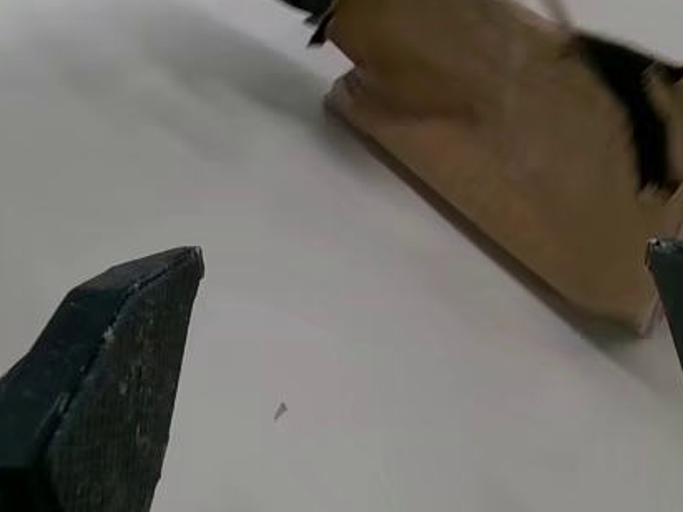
Prompt: What's the z-distance of the spot at x=376, y=183 from the camera?
Response: ~31.9 cm

Prompt: Estimate how far the spot at x=550, y=366 lies from the spot at x=673, y=326 in the physical scene.
Response: ~16.2 cm

Prompt: What's the distance to the spot at x=205, y=97 from the camera position?
Response: ~35.2 cm

Prompt: How far does the spot at x=550, y=366 lie from the point of view of this shot?
Response: ~25.1 cm

Prompt: Could you estimate how far the spot at x=496, y=487 is from the camera?
Response: ~21.0 cm

